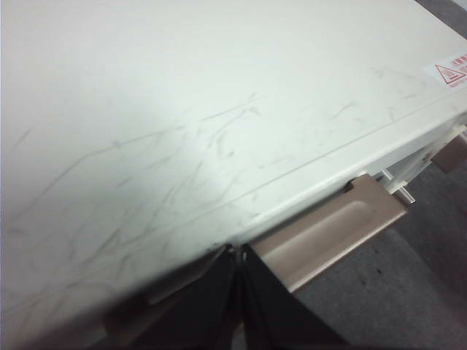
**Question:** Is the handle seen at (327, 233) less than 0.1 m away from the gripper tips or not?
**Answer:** yes

